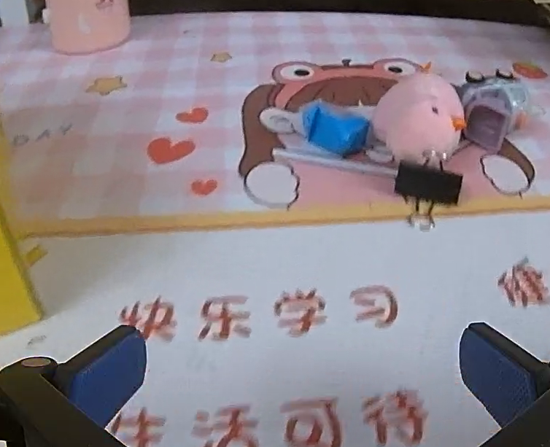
proximity winner the point at (206, 334) vs the point at (251, 114):
the point at (206, 334)
proximity winner the point at (202, 242) vs the point at (145, 22):
the point at (202, 242)
proximity winner the point at (60, 148) vs the point at (291, 36):
the point at (60, 148)
measured depth of the point at (1, 224):
21.4cm
real distance the point at (251, 114) to the point at (206, 334):
20.5cm
the point at (145, 22) to the point at (202, 242) straight line:
36.6cm
